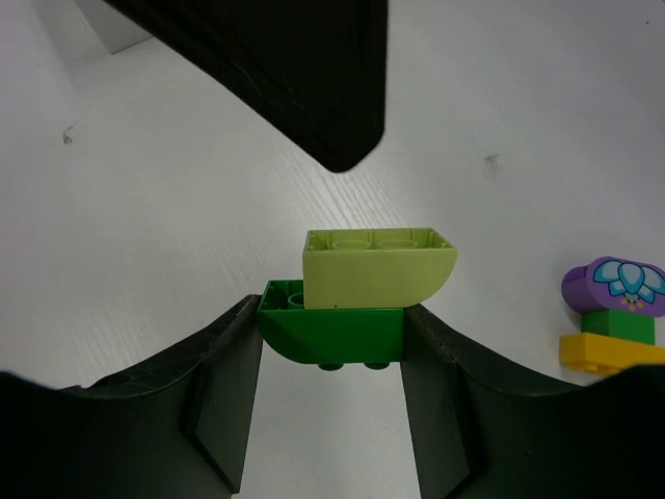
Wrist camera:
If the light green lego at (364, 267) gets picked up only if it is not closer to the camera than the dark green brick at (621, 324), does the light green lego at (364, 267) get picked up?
No
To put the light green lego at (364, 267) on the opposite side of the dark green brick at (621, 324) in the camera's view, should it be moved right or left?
Right
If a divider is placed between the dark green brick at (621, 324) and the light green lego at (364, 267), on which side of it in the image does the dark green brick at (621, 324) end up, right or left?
Right
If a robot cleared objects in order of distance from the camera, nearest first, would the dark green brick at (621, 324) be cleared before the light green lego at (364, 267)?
No
